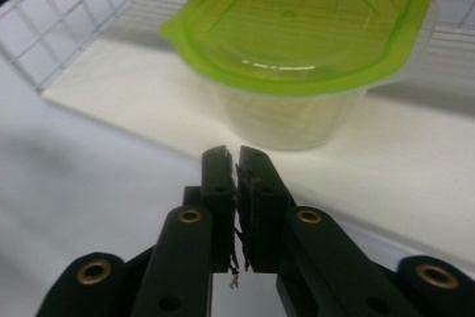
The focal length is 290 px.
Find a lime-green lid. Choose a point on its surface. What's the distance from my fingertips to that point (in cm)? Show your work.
Where the fingertips would meet: pixel (226, 175), depth: about 11.2 cm
Lime-green lid: pixel (285, 48), depth: about 12.0 cm
Forward = object depth - fingertip depth = 12.0 - 11.2 = 0.8 cm
Right of the fingertips: about 2.5 cm
Down from the fingertips: about -5.3 cm
Total distance = sqrt(forward^2 + right^2 + down^2) = sqrt(0.8^2 + 2.5^2 + (-5.3)^2) = 5.9 cm
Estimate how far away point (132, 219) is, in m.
0.172
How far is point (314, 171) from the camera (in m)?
0.153
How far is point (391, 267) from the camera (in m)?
0.134
